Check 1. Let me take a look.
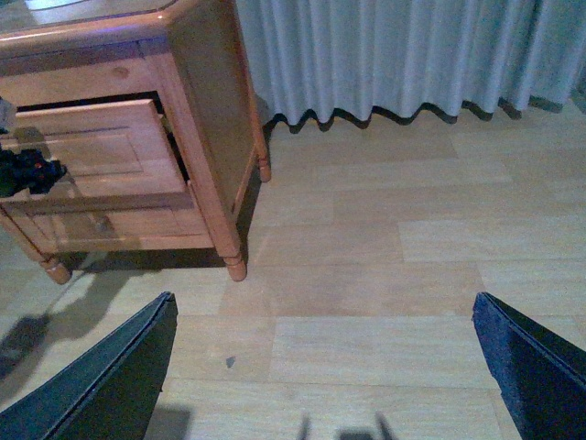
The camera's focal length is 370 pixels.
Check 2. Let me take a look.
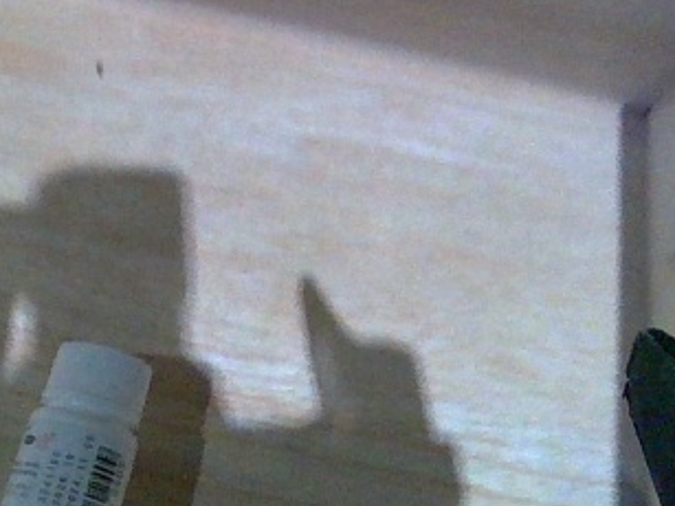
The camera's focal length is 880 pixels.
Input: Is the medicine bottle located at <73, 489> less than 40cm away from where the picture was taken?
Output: Yes.
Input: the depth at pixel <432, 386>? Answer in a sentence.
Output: From where the picture was taken, pixel <432, 386> is about 27.6cm away.
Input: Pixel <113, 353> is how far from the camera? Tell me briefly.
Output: The range from the camera to pixel <113, 353> is 22.8cm.
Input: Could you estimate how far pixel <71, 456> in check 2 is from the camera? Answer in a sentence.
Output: By my estimate, pixel <71, 456> in check 2 is 21.3cm from the camera.
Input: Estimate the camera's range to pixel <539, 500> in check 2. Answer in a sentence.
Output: From where the picture was taken, pixel <539, 500> in check 2 is about 26.8cm away.
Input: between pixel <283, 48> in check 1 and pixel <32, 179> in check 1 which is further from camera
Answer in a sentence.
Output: When pixel <283, 48> in check 1 and pixel <32, 179> in check 1 are compared by camera distance, the farther is pixel <283, 48> in check 1.
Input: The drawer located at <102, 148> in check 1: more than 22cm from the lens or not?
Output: Yes.
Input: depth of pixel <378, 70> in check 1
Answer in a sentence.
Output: Pixel <378, 70> in check 1 has a depth from the camera of 109.7cm.
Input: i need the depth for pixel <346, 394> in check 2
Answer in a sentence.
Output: From where the picture was taken, pixel <346, 394> in check 2 is about 27.1cm away.
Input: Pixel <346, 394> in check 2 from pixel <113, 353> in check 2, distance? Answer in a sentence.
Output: In the real scene, pixel <346, 394> in check 2 and pixel <113, 353> in check 2 are separated by 7.6cm, point to point.
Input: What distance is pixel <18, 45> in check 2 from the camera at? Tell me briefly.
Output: The depth of pixel <18, 45> in check 2 is 29.7cm.
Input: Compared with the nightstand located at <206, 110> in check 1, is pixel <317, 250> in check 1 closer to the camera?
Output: No.
